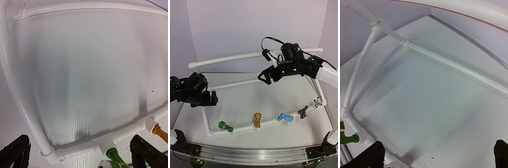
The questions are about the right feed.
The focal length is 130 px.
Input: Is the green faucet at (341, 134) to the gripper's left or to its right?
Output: Left
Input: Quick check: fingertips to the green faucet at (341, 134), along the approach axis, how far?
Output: 11.2 centimetres
